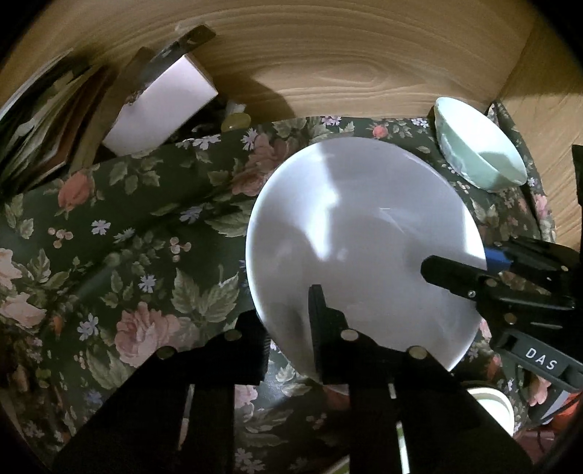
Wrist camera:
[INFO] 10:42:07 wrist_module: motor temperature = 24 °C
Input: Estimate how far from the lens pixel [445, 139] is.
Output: 17.9 centimetres
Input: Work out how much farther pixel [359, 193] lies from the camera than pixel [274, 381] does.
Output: 3.0 centimetres
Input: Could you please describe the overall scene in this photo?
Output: A large white, rounded object with a glossy, hollow-looking surface rests on a dark cloth with flowers on it, with black gripper parts in front of it and at the right. Smaller pale, curved objects sit near the upper right and the bottom right. Light wood runs along the back, and a cluster of brown and dark items is at the upper left.
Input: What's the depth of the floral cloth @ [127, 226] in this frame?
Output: 9.9 centimetres
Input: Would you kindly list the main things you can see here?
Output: I can see a large white rounded object, smaller pale curved objects, a patterned dark cloth, black gripper parts, a wooden surface and some brown and dark items at the upper left.
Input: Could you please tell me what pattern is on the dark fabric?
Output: It has a floral pattern of pink and pale flowers with green leaves.
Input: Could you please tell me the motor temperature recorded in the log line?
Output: The recorded motor temperature is 24 °C.
